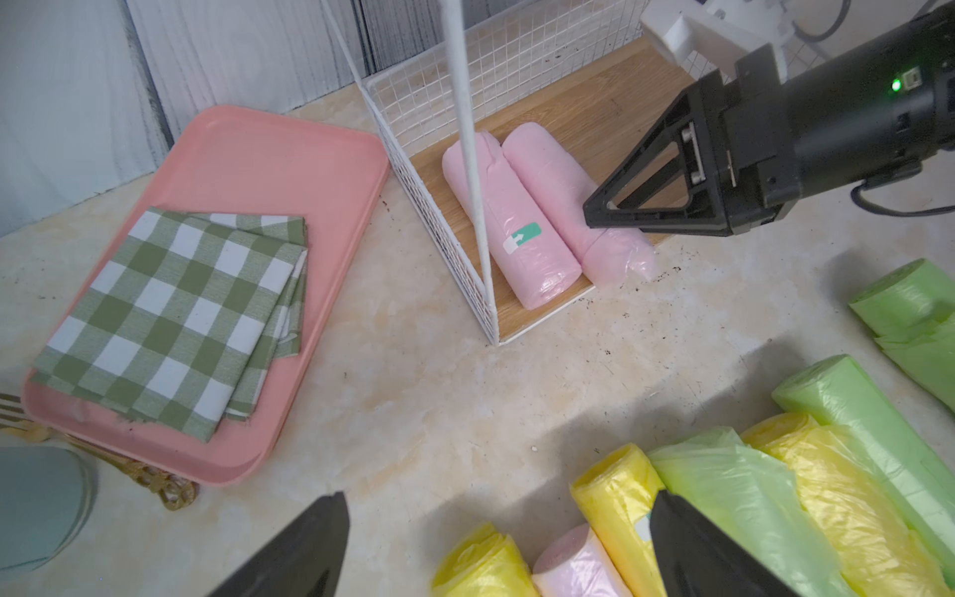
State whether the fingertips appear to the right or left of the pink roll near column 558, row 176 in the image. left
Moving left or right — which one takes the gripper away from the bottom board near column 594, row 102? left
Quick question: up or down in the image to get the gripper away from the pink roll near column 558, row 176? down
